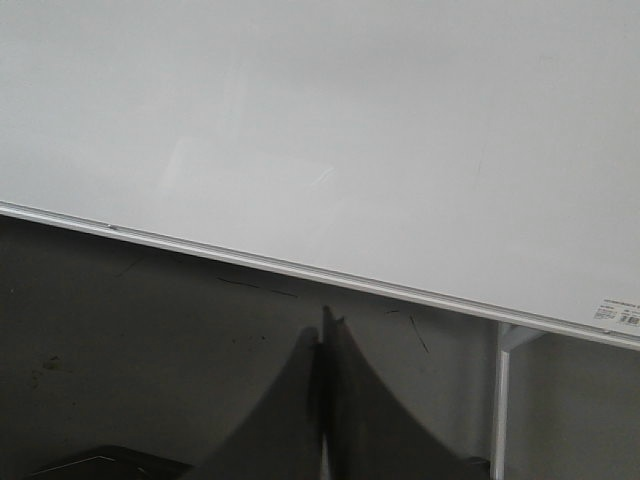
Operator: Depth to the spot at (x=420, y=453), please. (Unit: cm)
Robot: 6.5cm from the camera.
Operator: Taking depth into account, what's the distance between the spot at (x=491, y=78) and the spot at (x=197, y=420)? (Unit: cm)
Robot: Straight line: 97.5cm.
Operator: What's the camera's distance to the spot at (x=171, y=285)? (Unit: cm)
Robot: The camera is 122.0cm from the spot at (x=171, y=285).
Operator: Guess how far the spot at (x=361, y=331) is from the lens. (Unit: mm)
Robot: Maybe 1179mm.
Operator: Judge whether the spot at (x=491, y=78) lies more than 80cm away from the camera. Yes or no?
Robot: no
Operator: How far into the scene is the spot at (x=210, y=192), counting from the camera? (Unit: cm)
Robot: 48.4cm, roughly.
